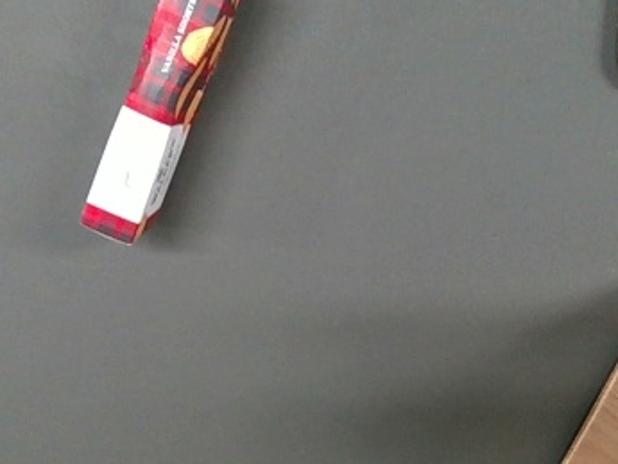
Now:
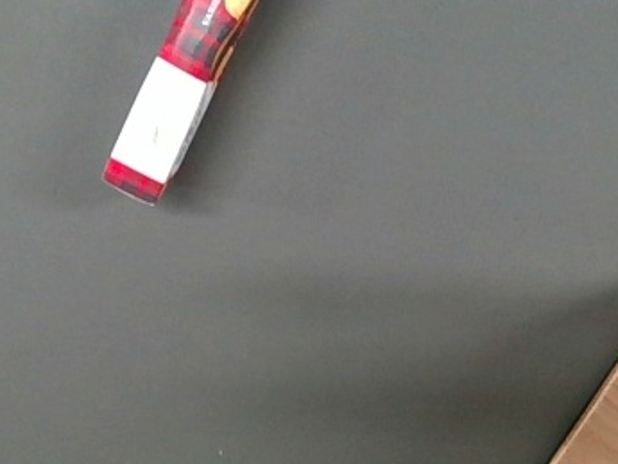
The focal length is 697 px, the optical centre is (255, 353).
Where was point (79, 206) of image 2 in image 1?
[69, 251]
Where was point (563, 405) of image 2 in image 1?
[562, 417]
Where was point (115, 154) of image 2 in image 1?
[90, 200]
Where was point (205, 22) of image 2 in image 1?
[164, 70]
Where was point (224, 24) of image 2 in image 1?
[183, 70]
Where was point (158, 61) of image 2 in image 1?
[124, 110]
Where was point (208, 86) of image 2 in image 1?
[176, 129]
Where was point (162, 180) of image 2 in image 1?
[137, 221]
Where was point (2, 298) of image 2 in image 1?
[2, 343]
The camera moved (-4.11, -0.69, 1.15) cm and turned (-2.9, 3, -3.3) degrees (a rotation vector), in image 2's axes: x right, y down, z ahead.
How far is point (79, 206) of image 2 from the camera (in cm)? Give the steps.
In image 1: (69, 251)
Lens distortion: small
Without the rotation = (69, 251) rotated by (2.9, -3, 3.3) degrees = (35, 201)
Parallax in x = 35 − 79 = -44 px
Pixels from centre = 35 − 255 = -220 px
Depth = (focal length × move right − pixels from centre × move ahead) ÷ parallax = (697 × (-4.11) − (-220) × 1.15) ÷ (-44) = (-2864.67 − (-253)) ÷ (-44) = -2611.67 ÷ (-44) = 59.4 cm
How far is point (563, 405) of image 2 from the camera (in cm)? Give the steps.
In image 1: (562, 417)
Lens distortion: small
Without the rotation = (562, 417) rotated by (2.9, -3, 3.3) degrees = (515, 397)
Parallax in x = 515 − 563 = -48 px
Pixels from centre = 515 − 255 = 260 px
Depth = (focal length × move right − pixels from centre × move ahead) ÷ parallax = (697 × (-4.11) − 260 × 1.15) ÷ (-48) = (-2864.67 − 299) ÷ (-48) = -3163.67 ÷ (-48) = 65.9 cm
